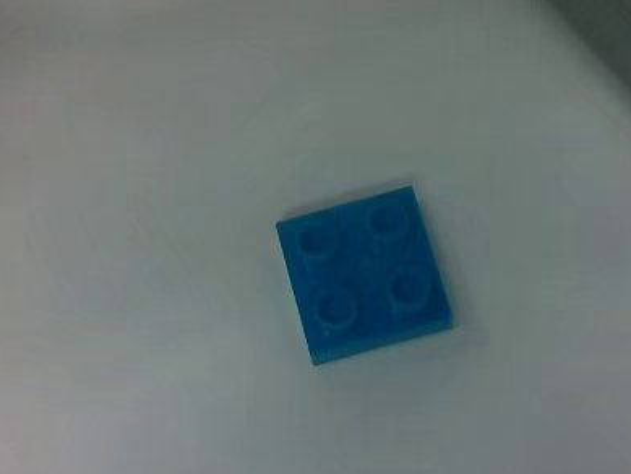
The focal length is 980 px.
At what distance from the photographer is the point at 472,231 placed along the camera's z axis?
0.723 ft

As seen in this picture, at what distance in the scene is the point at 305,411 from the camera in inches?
8.20

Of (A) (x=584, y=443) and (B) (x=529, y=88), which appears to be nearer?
(A) (x=584, y=443)

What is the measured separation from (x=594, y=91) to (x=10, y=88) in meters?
0.14

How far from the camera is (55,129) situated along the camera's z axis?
238mm

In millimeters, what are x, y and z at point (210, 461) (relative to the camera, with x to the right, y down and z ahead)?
(-22, 47, 206)

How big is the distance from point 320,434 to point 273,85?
85 millimetres

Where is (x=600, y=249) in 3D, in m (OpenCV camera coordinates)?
(0.063, 0.003, 0.217)

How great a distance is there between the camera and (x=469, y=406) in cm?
20.6

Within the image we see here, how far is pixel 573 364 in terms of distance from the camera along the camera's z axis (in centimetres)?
20.7

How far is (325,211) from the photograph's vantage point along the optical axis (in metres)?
0.22

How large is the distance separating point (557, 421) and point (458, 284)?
3.6 centimetres

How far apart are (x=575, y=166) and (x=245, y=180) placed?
76 mm

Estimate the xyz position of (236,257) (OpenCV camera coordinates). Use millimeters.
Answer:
(-18, 5, 222)

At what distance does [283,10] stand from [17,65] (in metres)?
0.07

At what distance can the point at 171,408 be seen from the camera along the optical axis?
0.692 feet

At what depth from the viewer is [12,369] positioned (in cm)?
21.7

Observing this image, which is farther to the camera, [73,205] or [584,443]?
[73,205]

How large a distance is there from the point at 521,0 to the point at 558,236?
61 millimetres

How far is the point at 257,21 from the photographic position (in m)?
0.24
